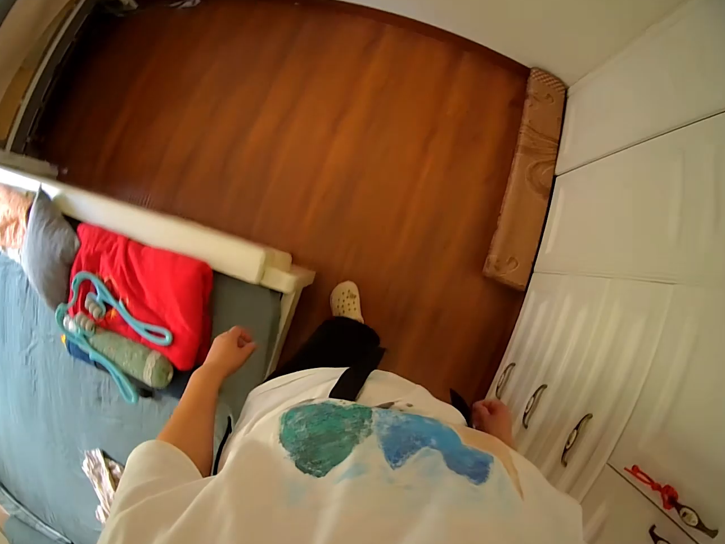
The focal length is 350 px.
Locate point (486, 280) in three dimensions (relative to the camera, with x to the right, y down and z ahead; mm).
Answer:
(473, 26, 1261)

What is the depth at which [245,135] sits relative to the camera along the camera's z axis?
1233 millimetres

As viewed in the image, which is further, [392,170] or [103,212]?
[392,170]

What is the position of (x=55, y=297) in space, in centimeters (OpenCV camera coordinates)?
(-86.5, 5.5, 69.3)

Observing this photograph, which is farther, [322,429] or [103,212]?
[103,212]

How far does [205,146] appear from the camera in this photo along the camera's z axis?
1230 mm

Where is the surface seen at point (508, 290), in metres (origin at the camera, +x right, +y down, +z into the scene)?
(0.566, 0.066, 1.256)

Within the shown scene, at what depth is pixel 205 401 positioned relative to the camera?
1.347 ft

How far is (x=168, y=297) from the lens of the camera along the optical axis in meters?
0.690

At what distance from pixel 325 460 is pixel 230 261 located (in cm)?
62.3

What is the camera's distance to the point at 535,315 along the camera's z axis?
1.079 meters

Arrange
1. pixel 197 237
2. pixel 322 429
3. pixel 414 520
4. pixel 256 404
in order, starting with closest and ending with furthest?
pixel 414 520
pixel 322 429
pixel 256 404
pixel 197 237

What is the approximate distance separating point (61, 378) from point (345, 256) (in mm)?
1109

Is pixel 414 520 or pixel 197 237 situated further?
pixel 197 237

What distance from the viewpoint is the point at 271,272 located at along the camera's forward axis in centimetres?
78.5

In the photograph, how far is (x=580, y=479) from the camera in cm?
54.5

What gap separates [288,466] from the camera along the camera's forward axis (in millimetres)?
208

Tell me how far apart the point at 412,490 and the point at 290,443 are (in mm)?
96

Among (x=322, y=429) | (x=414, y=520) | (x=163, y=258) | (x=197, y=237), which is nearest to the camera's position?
(x=414, y=520)

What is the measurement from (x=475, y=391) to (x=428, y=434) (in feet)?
3.483

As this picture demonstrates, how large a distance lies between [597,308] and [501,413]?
447mm

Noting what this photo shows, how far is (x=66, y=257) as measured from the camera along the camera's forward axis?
652 millimetres

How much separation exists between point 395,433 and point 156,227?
2.562 feet
